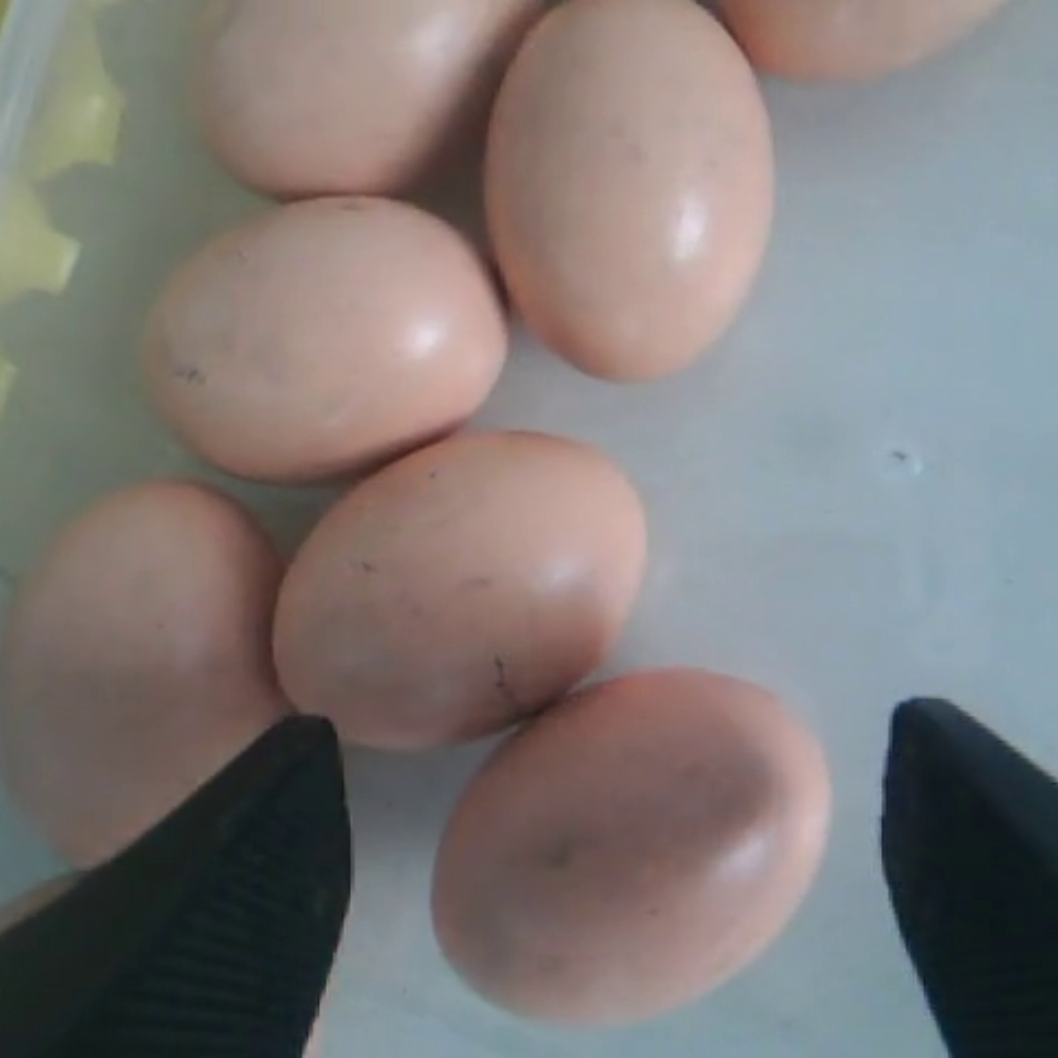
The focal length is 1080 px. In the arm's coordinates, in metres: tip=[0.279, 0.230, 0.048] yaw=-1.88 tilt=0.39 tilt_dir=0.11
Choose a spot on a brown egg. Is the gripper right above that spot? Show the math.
Brown egg: at (635, 858)
Spot straight below the gripper: (637, 739)
Error right in the image: about 0.001 m
Error up in the image: about -0.013 m
Image right, in the arm's axes = (cos(yaw), sin(yaw)) = (cos(-1.88), sin(-1.88)) = (-0.304, -0.953)
Image up, in the arm's axes = (-sin(yaw), cos(yaw)) = (0.953, -0.304)
Move = error right * image right + error up * image up = 0.001 * (-0.304, -0.953) + (-0.013) * (0.953, -0.304) = (-0.013, 0.003) m
Goal = tip + move = (0.279, 0.230) + (-0.013, 0.003) = (0.266, 0.233) m
Distance to move = sqrt((-0.013)^2 + 0.003^2) = 0.013 m
Lined up (within 0.02 m)? 0.013 < 0.02, so yes
